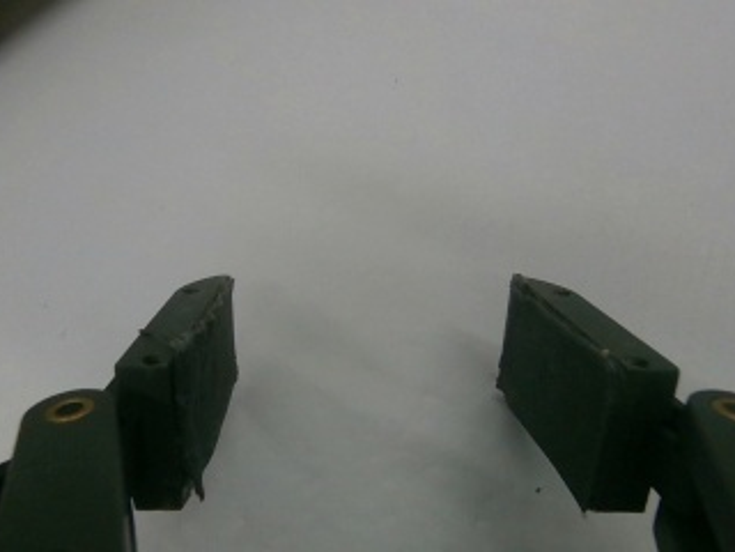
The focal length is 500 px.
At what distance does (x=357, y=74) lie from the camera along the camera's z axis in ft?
0.539

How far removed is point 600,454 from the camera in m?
0.068

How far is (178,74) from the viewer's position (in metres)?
0.161

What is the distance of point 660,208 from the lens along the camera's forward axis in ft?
0.460

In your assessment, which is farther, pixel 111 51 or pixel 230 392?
pixel 111 51

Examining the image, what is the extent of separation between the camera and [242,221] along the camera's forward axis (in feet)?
0.430

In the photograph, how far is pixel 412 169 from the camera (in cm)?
14.3

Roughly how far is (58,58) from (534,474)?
0.191 m

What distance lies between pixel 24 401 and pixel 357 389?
0.242 feet

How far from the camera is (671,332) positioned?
0.398ft

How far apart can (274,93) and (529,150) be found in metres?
0.080

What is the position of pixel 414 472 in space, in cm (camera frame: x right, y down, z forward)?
(0.9, 4.0, 10.1)

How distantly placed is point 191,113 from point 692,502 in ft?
0.494

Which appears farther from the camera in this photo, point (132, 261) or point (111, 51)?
point (111, 51)

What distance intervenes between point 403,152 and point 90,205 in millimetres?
89

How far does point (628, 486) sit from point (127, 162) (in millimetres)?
141

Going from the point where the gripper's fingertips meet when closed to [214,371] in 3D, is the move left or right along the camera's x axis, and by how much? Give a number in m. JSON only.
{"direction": "left", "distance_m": 0.023}

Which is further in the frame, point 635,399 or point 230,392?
point 230,392

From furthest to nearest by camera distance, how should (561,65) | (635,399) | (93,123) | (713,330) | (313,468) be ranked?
(561,65), (93,123), (713,330), (313,468), (635,399)

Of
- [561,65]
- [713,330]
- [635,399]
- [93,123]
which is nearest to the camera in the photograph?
[635,399]

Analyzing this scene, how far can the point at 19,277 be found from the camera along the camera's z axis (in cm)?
11.9

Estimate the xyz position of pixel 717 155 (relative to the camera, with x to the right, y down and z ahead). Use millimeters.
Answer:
(100, -35, 152)

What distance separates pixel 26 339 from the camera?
0.363 feet

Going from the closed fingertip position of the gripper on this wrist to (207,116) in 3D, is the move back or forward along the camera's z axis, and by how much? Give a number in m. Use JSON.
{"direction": "forward", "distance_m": 0.039}

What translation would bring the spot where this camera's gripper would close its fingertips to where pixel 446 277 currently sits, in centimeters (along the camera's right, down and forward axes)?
(2.1, -0.6, 1.3)

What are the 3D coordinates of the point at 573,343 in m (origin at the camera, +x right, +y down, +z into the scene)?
(0.029, 0.010, 0.074)

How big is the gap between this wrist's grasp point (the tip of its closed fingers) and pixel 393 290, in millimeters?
13
